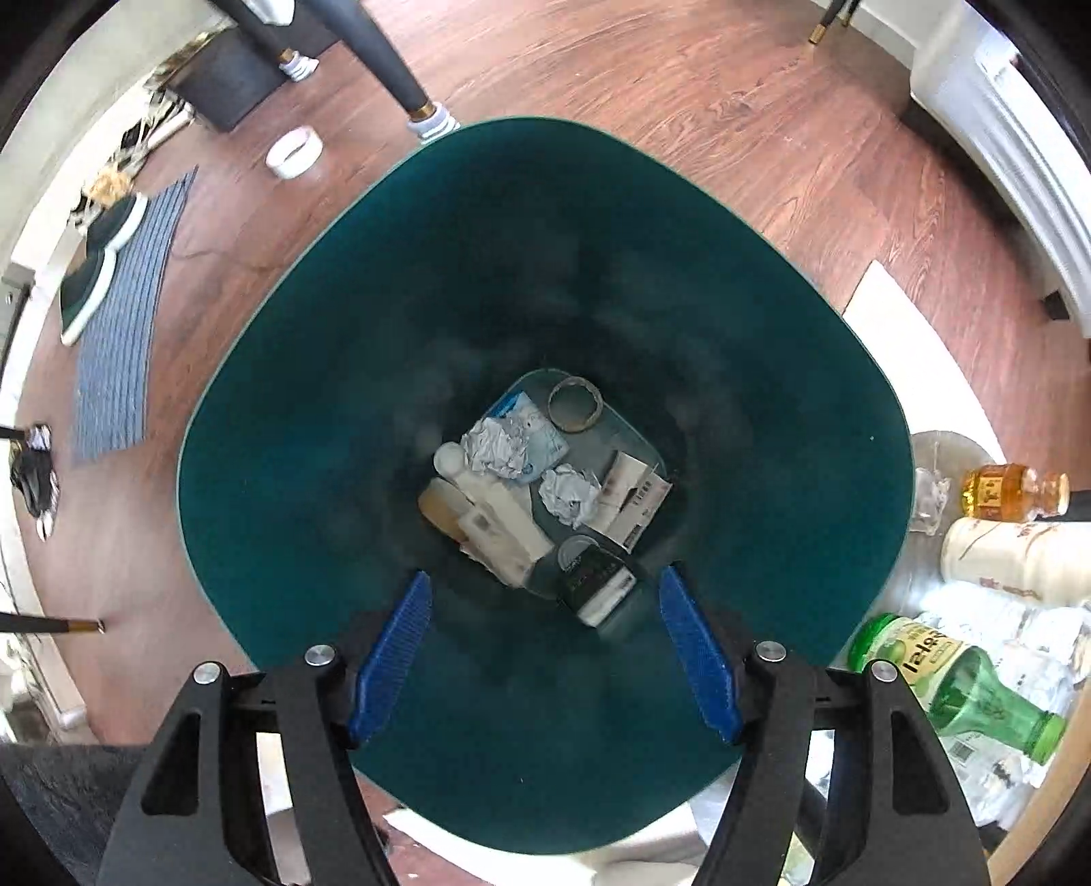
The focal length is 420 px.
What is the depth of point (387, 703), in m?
0.075
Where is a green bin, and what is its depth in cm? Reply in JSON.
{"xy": [524, 244], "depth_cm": 19.3}
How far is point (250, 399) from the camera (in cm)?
13.4
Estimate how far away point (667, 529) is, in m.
0.356
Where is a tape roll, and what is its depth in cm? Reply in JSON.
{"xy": [293, 155], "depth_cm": 40.1}
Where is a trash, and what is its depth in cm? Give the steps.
Pixel: (566, 490)
Opposite edges: (541, 483), (595, 507)
Size in pixels = sqrt((595 - 541)^2 + (507 - 483)^2) = 59 px
Physical size ≈ 5.0 cm
Distance from the camera = focal length * physical size / size in pixels = 420 * 5.0 / 59 = 35.6 cm
